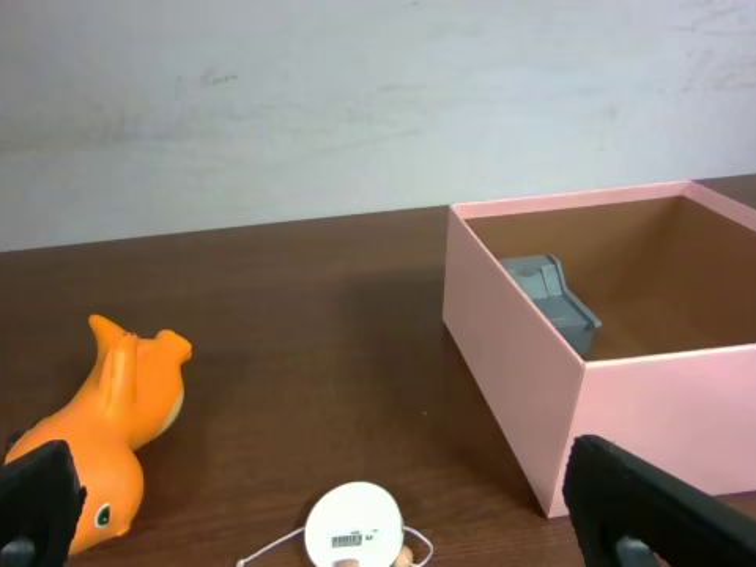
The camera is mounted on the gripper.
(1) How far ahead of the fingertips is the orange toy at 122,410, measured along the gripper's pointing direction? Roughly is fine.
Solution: 15 centimeters
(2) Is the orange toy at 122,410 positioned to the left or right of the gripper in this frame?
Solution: left
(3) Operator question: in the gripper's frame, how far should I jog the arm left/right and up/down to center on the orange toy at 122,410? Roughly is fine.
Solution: left: 11 centimeters, down: 11 centimeters
